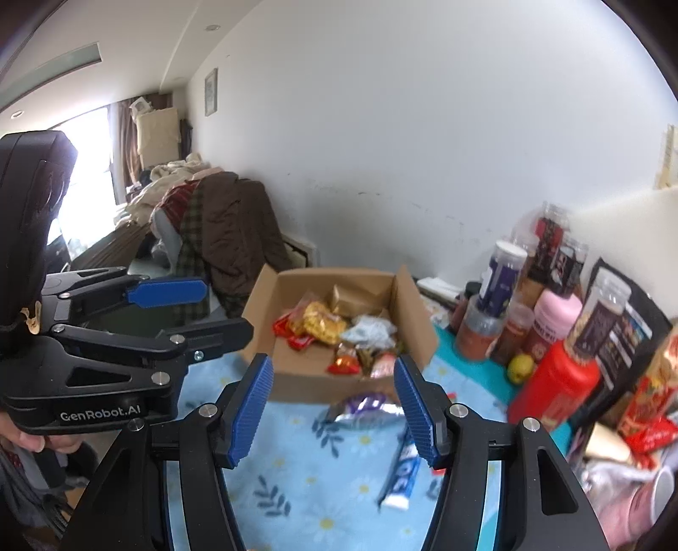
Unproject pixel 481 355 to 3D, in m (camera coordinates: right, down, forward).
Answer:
(0.264, 0.119, 0.406)

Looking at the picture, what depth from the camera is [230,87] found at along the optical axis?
1179 millimetres

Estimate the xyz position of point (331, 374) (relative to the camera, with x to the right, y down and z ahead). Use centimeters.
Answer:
(-0.5, 13.5, 40.4)

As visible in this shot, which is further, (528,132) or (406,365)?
(528,132)

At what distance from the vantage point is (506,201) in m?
0.446

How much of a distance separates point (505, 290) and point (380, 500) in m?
0.340

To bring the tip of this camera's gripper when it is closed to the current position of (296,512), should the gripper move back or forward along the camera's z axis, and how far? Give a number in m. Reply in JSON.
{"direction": "forward", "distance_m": 0.090}

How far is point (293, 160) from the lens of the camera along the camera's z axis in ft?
3.164

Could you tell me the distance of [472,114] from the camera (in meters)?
0.418

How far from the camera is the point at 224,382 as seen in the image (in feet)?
1.209

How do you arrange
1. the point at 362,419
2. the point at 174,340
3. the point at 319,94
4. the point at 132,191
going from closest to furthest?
the point at 174,340
the point at 362,419
the point at 319,94
the point at 132,191

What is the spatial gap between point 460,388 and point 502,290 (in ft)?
0.569

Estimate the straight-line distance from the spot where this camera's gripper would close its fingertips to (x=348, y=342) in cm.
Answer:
29.3

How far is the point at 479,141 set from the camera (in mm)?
436

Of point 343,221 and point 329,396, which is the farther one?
point 343,221

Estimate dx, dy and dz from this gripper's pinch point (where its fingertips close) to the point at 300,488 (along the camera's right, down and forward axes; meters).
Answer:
(-0.042, 0.204, 0.118)

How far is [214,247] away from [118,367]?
811 millimetres

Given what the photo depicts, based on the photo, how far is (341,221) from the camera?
0.882 m

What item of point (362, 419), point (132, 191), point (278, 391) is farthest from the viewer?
point (132, 191)

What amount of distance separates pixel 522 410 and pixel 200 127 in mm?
2709

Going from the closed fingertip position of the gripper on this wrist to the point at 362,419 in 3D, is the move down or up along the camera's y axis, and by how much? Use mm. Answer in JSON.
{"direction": "down", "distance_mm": 133}

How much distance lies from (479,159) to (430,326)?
0.403 m

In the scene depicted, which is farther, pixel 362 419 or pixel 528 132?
pixel 528 132

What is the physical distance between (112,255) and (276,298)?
0.826 meters

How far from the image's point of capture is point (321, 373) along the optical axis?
0.405 m

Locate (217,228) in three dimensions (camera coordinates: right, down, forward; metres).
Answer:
(-0.390, -0.204, 0.794)

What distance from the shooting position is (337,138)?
749 mm
